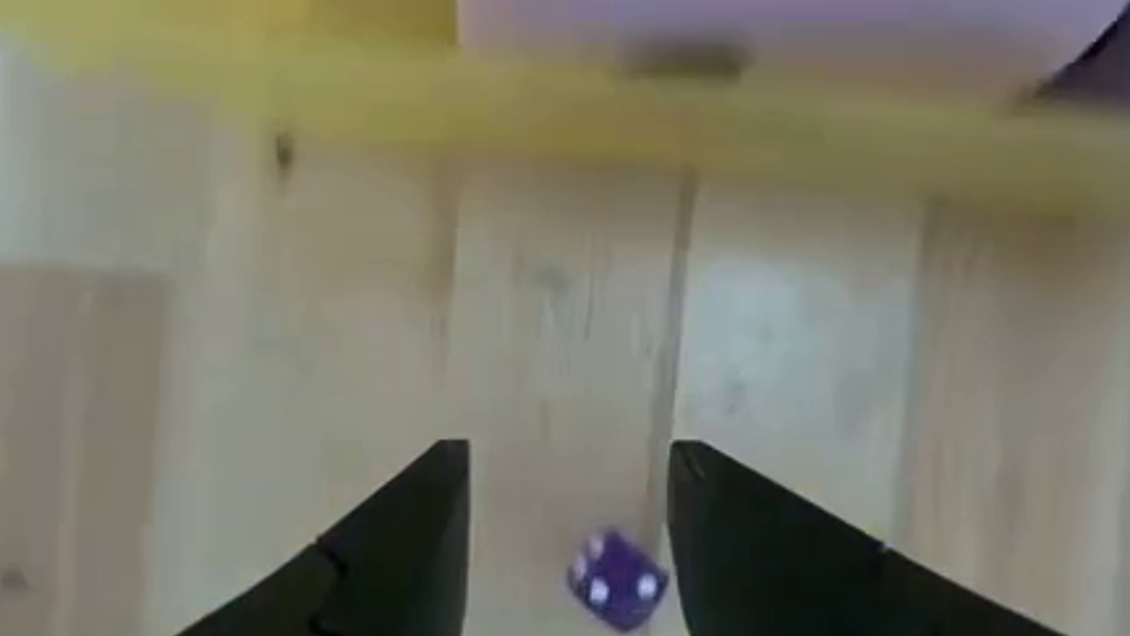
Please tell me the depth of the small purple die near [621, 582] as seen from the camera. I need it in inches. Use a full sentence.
From where the picture was taken, the small purple die near [621, 582] is about 5.7 inches away.
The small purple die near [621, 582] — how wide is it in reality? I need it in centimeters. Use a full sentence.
In reality, the small purple die near [621, 582] is 1.5 centimeters wide.
